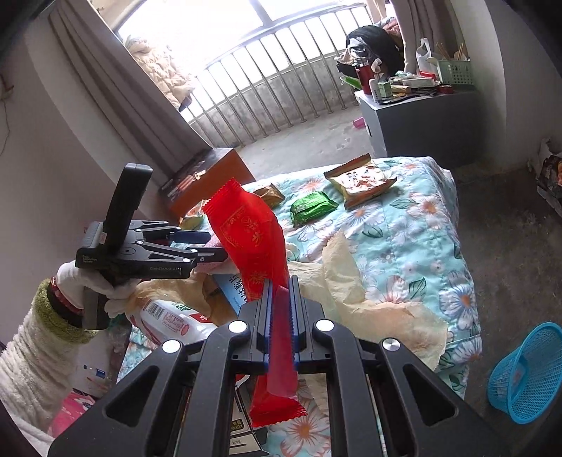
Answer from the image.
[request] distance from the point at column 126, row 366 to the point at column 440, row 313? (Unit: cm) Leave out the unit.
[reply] 57.0
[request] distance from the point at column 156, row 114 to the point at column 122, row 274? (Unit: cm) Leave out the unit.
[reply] 137.2
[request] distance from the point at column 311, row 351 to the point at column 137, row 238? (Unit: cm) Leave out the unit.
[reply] 21.3
